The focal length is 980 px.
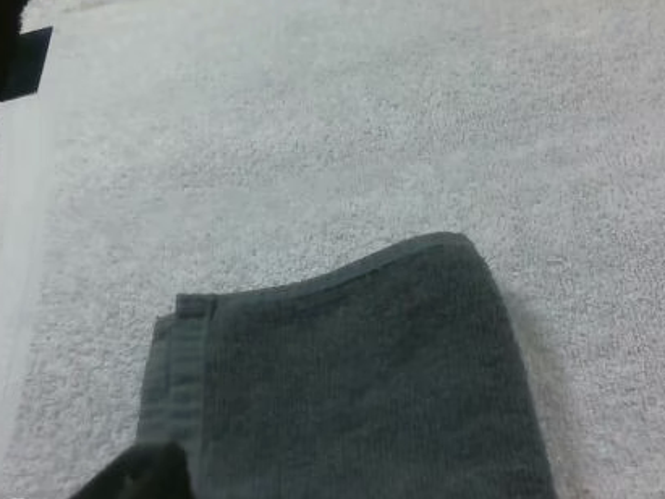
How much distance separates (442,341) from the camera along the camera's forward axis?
32.9 centimetres

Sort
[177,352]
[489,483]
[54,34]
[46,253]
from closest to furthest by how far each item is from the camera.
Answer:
[489,483] < [177,352] < [46,253] < [54,34]

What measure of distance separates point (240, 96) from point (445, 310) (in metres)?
0.225

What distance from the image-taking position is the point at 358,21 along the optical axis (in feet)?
1.787

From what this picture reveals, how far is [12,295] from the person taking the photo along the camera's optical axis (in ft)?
1.461

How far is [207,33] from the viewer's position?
22.51 inches

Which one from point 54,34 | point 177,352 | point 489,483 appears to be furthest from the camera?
point 54,34

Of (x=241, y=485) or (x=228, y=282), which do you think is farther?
(x=228, y=282)

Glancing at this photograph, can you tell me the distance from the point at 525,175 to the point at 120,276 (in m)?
0.181

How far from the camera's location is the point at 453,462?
0.296 metres

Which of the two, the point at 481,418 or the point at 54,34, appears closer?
the point at 481,418

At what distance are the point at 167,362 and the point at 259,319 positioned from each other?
0.038 metres

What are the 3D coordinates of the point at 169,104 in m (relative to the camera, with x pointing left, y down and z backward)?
(0.085, -0.076, -0.527)

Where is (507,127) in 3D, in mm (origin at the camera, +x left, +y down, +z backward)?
(-80, -57, -451)

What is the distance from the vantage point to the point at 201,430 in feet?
1.112

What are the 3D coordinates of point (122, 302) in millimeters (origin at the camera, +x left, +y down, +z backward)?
(88, 22, -426)

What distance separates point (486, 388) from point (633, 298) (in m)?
0.086

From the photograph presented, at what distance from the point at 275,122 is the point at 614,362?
222 millimetres

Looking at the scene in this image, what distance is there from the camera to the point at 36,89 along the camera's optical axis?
568mm

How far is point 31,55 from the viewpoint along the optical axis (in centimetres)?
59.5

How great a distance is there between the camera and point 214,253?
1.424ft

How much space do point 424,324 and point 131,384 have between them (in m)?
0.124

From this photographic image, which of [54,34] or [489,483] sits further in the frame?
[54,34]
